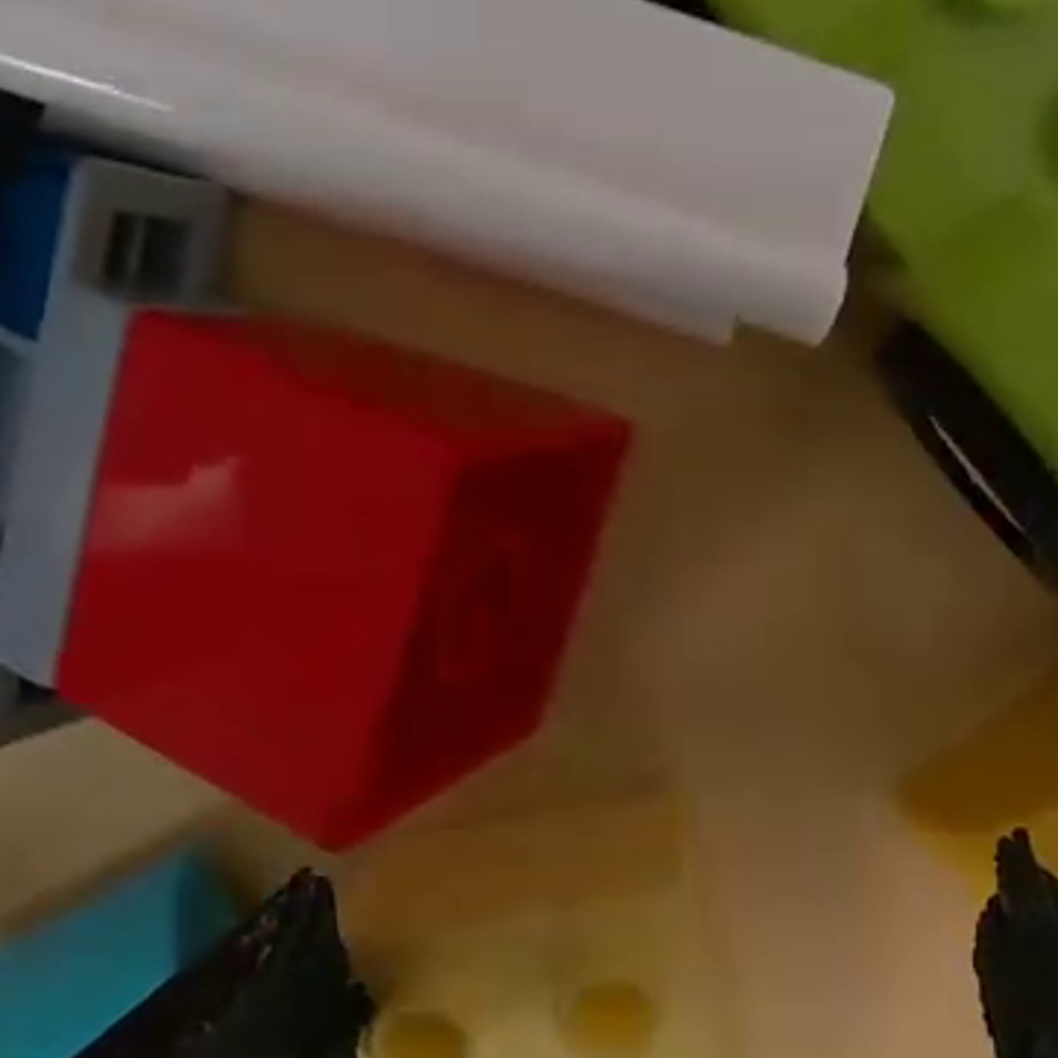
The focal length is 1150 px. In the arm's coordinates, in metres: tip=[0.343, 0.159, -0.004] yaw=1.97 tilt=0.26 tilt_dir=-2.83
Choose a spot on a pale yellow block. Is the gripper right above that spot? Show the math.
Pale yellow block: pixel (531, 1056)
Spot straight below the gripper: (648, 918)
Offset right in the image ~ -0.010 m
Offset up in the image ~ -0.012 m
Image right, in the arm's axes = (cos(yaw), sin(yaw)) = (cos(1.97), sin(1.97)) = (-0.389, 0.921)
Image up, in the arm's axes = (-sin(yaw), cos(yaw)) = (-0.921, -0.389)
Move = offset right * image right + offset up * image up = -0.010 * (-0.389, 0.921) + (-0.012) * (-0.921, -0.389) = (0.015, -0.005) m
Goal = tip + move = (0.343, 0.159) + (0.015, -0.005) = (0.358, 0.154) m
Length of the move = sqrt(0.015**2 + (-0.005)**2) = 0.016 m
Lined up (within 0.02 m)? 0.016 < 0.02, so yes
